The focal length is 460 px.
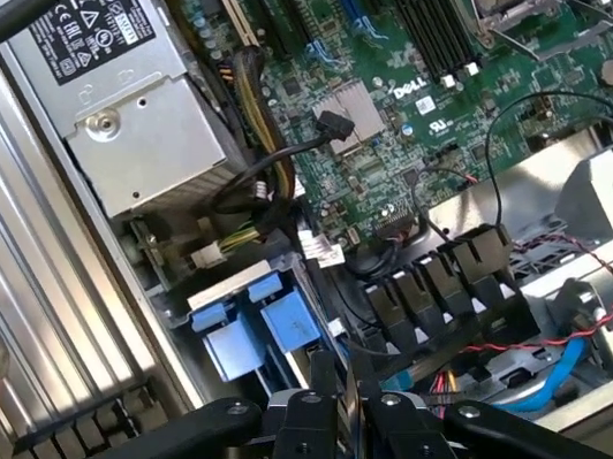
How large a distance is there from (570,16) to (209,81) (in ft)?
0.965

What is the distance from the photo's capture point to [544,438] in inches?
3.57

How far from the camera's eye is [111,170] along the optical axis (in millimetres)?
212

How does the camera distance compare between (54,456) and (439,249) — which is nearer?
(439,249)

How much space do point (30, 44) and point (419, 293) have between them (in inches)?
9.89

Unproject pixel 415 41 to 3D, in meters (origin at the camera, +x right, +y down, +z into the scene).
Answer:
(0.086, -0.149, 0.361)

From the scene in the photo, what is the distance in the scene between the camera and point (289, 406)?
0.341 ft

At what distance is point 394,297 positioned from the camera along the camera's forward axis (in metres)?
0.292

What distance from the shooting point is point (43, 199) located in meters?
0.377

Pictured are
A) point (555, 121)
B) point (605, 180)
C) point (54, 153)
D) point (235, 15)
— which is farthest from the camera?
point (555, 121)

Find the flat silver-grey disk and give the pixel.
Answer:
[355,413]

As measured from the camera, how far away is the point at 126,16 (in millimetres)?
208

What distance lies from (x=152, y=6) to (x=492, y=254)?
0.787 feet

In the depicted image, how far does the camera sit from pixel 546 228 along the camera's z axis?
37.0 cm

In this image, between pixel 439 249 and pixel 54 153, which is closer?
pixel 54 153

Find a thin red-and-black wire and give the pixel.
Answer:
[603,264]

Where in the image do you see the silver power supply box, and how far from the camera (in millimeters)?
[157, 134], 212 millimeters

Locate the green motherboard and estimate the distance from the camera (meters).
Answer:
[399, 134], 0.364 meters

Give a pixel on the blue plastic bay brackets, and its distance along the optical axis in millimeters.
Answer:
[247,330], 231 millimeters

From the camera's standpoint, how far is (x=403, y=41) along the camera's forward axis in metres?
0.362

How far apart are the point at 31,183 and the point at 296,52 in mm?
245

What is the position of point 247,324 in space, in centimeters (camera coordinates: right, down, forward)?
(-3.1, 5.0, 23.5)
